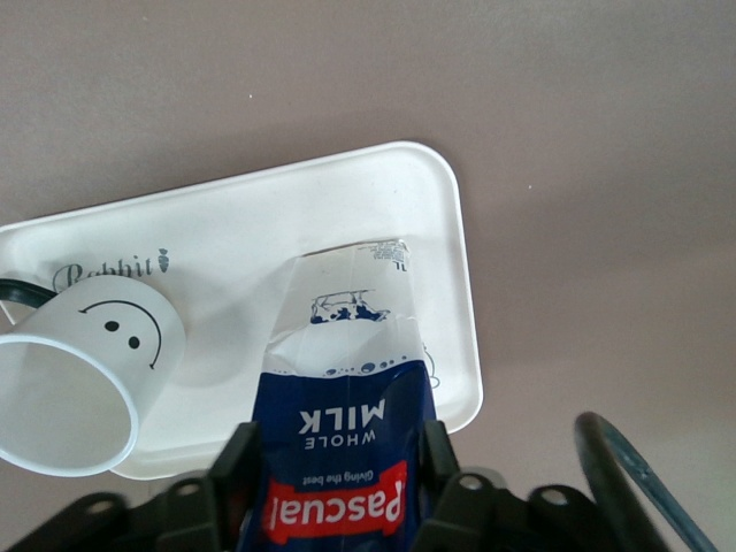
Quick sanity check: is the cup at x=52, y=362 closer than 100 millimetres to the end effector tips?
=> no
Can you tell me the distance from the gripper's fingers to the tray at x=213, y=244, in millimetres? A rough figure will do. Leave out the unit.
=> 168
